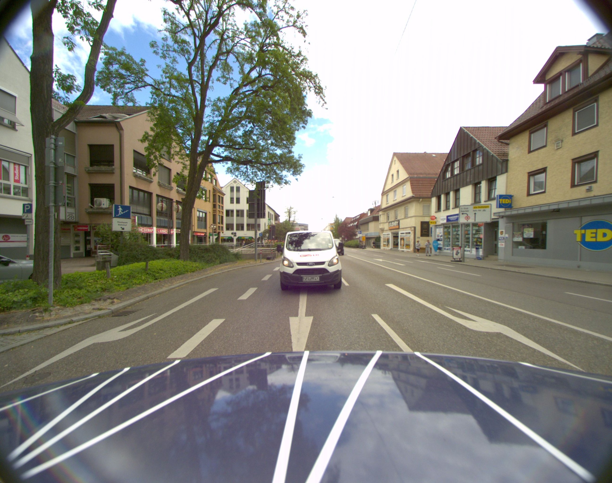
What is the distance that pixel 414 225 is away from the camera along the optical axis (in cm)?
2765

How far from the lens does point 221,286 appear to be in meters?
8.40

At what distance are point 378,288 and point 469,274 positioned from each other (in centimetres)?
627

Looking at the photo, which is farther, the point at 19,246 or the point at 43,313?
the point at 19,246

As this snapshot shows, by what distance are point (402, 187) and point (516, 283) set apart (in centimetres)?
2548

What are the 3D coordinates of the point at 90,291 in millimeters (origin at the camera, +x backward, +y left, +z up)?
(-6078, 6123, -1345)

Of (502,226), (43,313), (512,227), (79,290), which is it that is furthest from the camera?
(502,226)

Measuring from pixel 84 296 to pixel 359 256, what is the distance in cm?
2031

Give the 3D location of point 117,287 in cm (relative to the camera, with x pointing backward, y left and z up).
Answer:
(-694, 613, -141)

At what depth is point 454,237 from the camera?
20.5m

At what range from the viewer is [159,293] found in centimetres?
706

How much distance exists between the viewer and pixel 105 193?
68.3ft

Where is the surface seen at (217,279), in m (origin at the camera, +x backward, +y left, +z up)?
(-9.89, 4.11, -1.63)

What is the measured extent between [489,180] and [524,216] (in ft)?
14.2

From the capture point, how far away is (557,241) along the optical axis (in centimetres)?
1184

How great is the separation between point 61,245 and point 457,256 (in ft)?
102

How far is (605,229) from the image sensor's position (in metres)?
9.95

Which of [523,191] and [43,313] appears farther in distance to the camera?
[523,191]

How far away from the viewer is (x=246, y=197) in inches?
2077

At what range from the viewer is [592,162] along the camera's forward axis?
1049 centimetres

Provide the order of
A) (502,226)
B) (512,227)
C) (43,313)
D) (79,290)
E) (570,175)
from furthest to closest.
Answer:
(502,226) → (512,227) → (570,175) → (79,290) → (43,313)

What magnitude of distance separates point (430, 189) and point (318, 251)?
88.2 ft

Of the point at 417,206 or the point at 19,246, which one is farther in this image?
the point at 417,206
